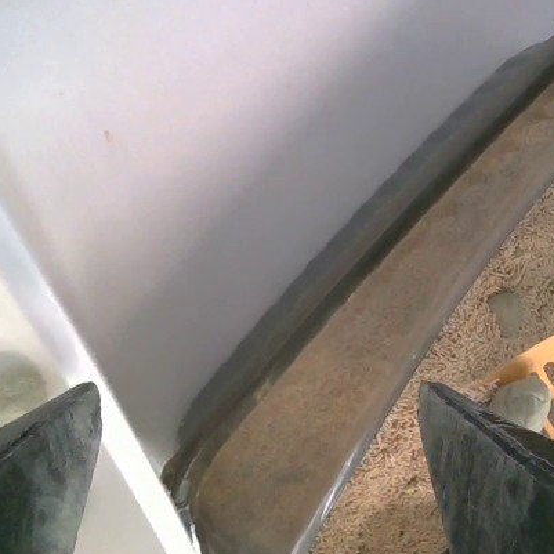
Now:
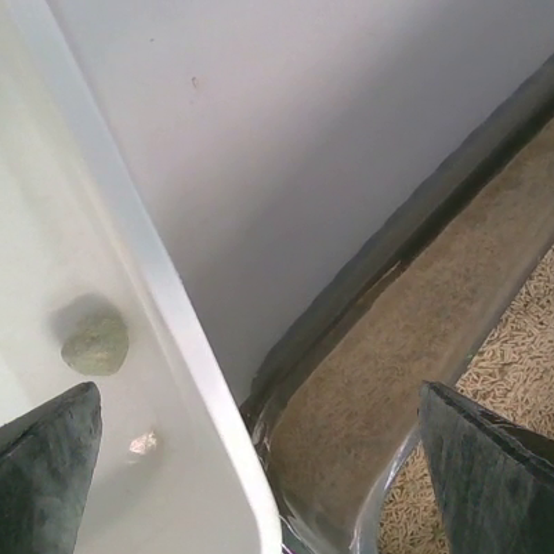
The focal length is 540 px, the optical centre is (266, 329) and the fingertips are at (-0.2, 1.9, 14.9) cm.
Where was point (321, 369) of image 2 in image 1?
[250, 418]
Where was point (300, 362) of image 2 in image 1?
[227, 413]
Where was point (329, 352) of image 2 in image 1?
[259, 401]
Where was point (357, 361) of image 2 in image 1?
[286, 404]
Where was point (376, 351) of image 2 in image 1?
[306, 392]
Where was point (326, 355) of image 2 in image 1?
[256, 404]
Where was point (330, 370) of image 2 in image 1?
[259, 417]
